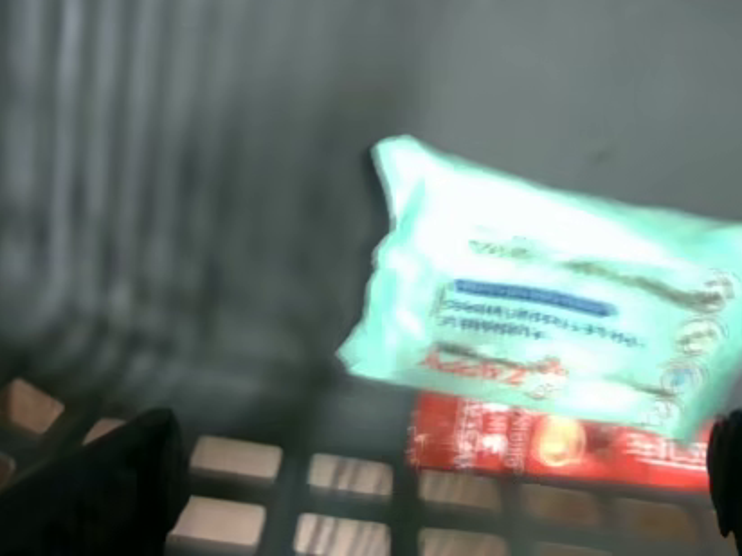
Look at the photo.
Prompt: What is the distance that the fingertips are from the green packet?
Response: 3.4 in from the fingertips.

